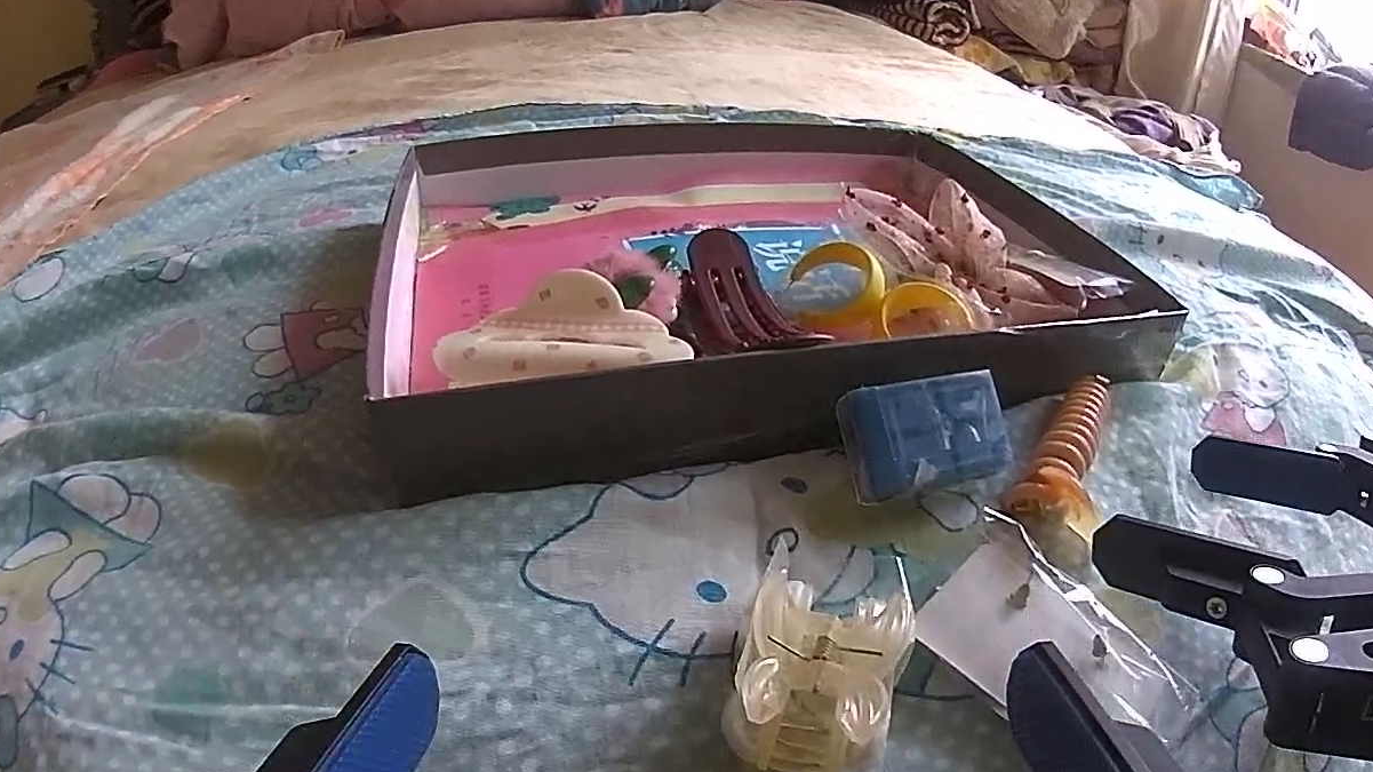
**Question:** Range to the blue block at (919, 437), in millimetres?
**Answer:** 180 millimetres

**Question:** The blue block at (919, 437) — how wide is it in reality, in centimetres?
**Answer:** 2.9 centimetres

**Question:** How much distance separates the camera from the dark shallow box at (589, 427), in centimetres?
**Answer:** 17.7 centimetres

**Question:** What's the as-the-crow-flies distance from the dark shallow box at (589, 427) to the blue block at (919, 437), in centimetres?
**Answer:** 8.6 centimetres

